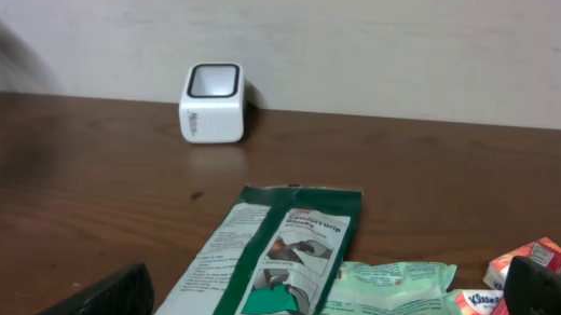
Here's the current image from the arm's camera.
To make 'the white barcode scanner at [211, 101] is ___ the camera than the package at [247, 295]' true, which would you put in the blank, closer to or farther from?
Farther from
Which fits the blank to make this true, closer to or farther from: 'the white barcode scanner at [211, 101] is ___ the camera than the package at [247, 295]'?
Farther from
